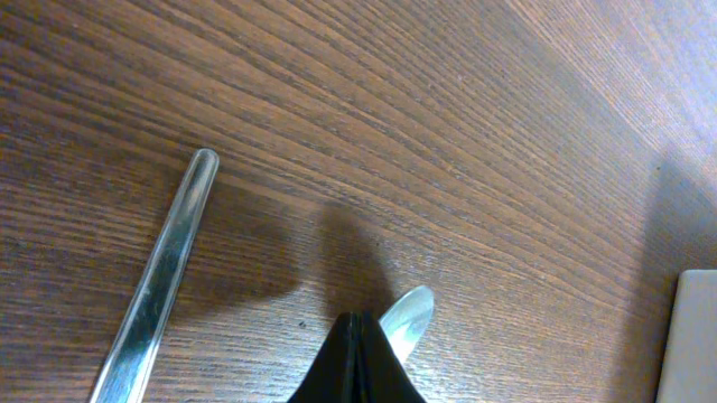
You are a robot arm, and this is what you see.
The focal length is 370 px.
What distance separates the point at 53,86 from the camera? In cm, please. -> ~7.5cm
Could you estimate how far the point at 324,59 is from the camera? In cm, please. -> ~10.7cm
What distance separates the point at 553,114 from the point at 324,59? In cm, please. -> ~11.7cm
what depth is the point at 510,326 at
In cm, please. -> ~15.9cm
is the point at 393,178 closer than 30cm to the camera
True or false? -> true
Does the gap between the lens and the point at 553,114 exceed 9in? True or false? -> false
